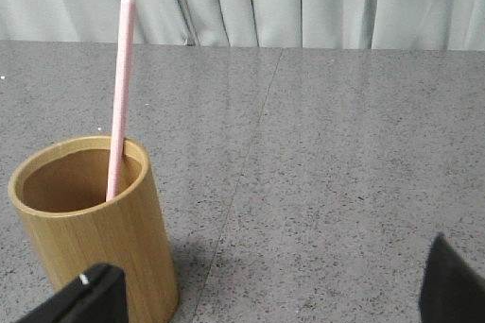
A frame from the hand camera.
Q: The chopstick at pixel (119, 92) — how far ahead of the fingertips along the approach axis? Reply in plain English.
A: Looking down the gripper's axis, the fingertips are behind the chopstick at pixel (119, 92) by 203 millimeters.
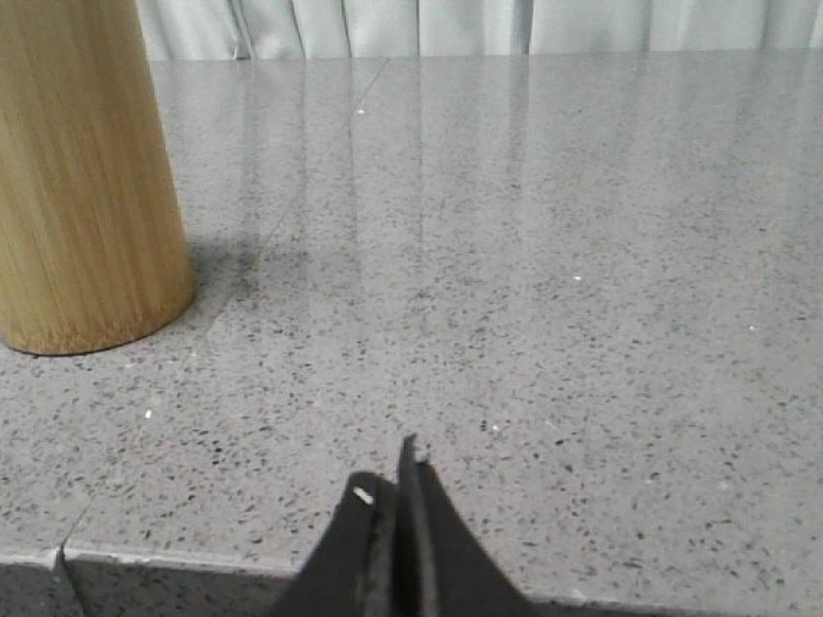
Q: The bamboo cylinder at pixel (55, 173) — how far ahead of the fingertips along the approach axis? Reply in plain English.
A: Looking down the gripper's axis, the fingertips are behind the bamboo cylinder at pixel (55, 173) by 142 millimeters.
